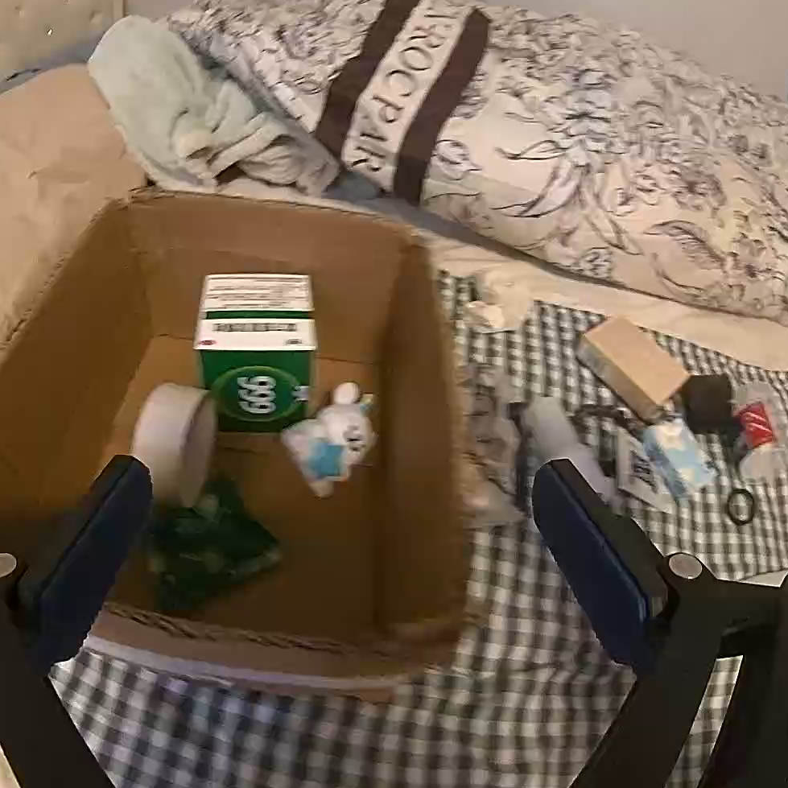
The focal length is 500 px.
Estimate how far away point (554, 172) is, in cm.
48.4
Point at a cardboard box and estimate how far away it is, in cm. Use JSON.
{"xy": [254, 334], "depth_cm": 31.8}
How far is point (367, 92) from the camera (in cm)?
48.8
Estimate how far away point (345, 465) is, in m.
0.32
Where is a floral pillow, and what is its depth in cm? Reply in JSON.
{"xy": [590, 149], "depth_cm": 48.8}
